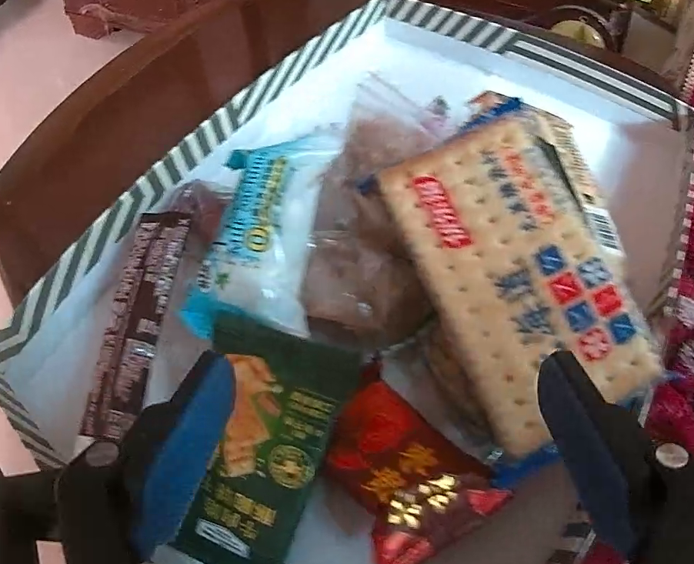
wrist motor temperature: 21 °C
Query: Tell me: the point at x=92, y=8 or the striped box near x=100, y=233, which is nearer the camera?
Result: Depth-wise, of the point at x=92, y=8 and the striped box near x=100, y=233, the nearer is the striped box near x=100, y=233.
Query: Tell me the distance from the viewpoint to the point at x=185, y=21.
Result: The estimated depth of the point at x=185, y=21 from the camera is 0.343 meters.
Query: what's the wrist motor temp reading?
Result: 21 °C
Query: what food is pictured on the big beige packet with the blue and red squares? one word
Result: Cracker
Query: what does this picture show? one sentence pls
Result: A robot gripper is held over an open box of individually wrapped snacks.
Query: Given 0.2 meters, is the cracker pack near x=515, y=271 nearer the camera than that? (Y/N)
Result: Y
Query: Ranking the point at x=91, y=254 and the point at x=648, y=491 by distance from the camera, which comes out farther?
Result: Comparing the point at x=91, y=254 with the point at x=648, y=491, the object at greater depth is the point at x=91, y=254.
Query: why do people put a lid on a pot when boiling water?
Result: The lid traps heat, so the water boils faster.
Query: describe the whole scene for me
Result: A white box with a striped rim holds an assortment of wrapped snacks, and it sits on a brown wooden surface. The packets come in several colours, including green, red, and blue and white. Two dark gripper fingers with blue pads reach in from the bottom of the view.
